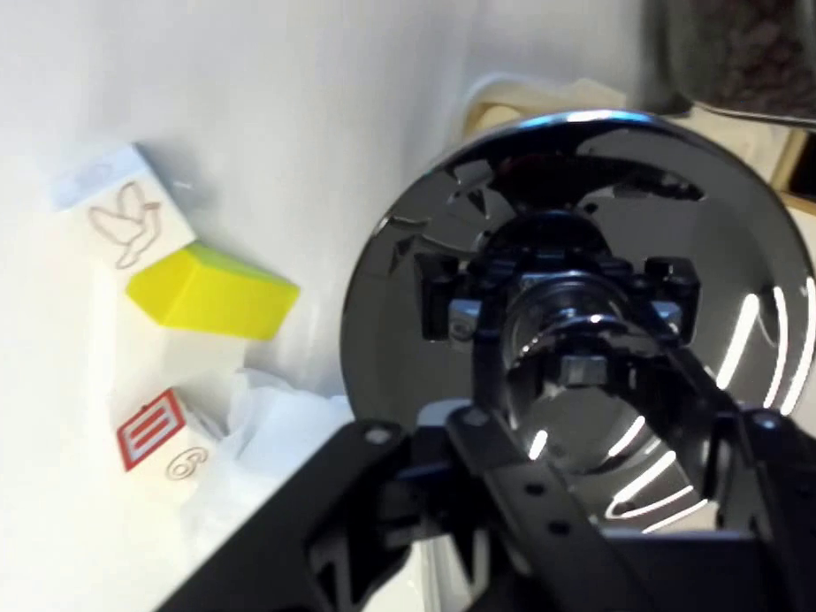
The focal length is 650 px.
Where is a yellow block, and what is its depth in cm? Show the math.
Position in the image: (202, 293)
Edges: (195, 329), (227, 256)
Size in pixels = √((227 − 195)² + (329 − 256)²) = 80 px
Physical size ≈ 3.1 cm
Depth = focal length × physical size / size in pixels = 650 × 3.1 / 80 = 25.2 cm
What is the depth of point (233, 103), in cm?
23.8
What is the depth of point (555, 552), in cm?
8.2
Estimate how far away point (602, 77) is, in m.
0.334
